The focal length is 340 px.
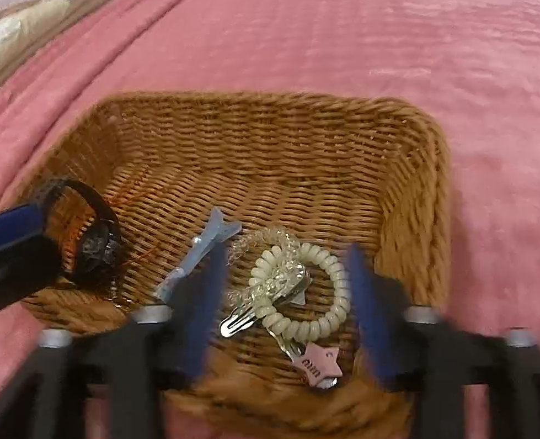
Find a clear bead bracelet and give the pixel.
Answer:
[276,252]

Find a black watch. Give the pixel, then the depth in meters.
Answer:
[97,235], 0.214 meters

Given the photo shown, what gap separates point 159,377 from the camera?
7.0 cm

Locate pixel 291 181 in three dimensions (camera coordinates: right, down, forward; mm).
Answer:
(15, -26, 237)

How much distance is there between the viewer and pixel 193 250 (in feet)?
0.64

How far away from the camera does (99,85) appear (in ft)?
1.39

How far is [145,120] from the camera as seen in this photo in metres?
0.27

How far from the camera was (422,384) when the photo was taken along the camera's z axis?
0.204 ft

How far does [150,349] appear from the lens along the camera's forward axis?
7.3cm

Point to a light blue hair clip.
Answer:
[202,246]

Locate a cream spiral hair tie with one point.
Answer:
(329, 307)

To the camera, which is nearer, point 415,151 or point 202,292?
point 202,292

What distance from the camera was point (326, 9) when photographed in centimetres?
44.9

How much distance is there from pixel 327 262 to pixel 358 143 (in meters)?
0.08

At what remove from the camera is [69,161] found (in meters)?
0.25

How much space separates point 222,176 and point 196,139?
0.119 ft

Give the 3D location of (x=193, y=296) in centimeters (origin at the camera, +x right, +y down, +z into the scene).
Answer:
(-2.1, 2.2, 9.2)

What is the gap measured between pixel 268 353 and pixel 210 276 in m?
0.09

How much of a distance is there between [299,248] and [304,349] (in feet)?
0.18

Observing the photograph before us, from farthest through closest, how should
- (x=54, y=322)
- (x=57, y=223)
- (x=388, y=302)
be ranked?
1. (x=57, y=223)
2. (x=54, y=322)
3. (x=388, y=302)

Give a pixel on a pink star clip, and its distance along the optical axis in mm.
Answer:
(317, 365), 153 mm

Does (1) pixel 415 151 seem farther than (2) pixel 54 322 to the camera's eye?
Yes

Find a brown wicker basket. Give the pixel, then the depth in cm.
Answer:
(422, 163), 16.4 cm
